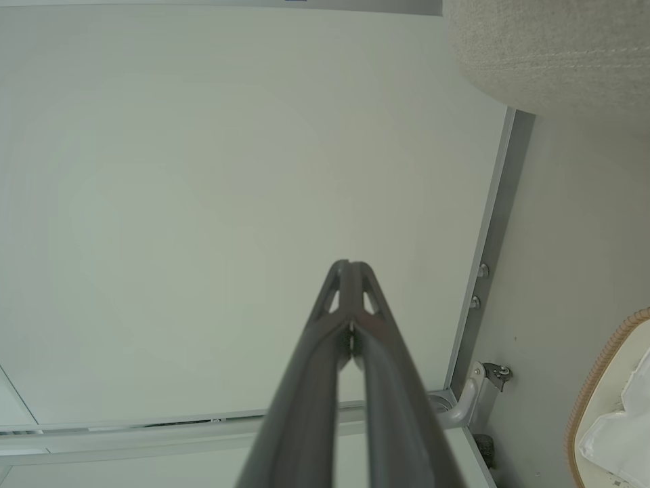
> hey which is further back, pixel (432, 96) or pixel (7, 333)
Pixel (7, 333) is the farther one.
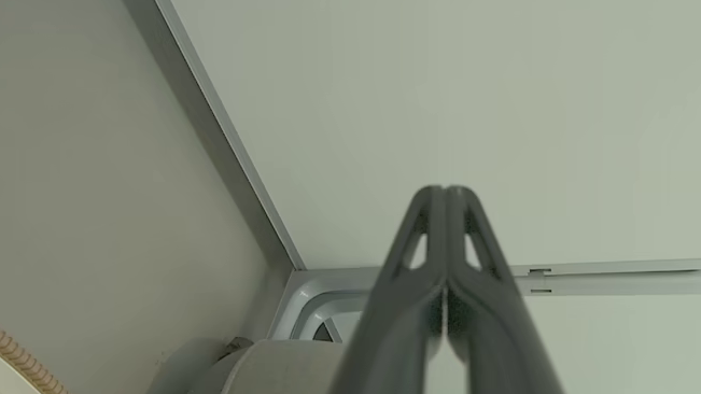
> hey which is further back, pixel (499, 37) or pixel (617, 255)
Pixel (617, 255) is the farther one.
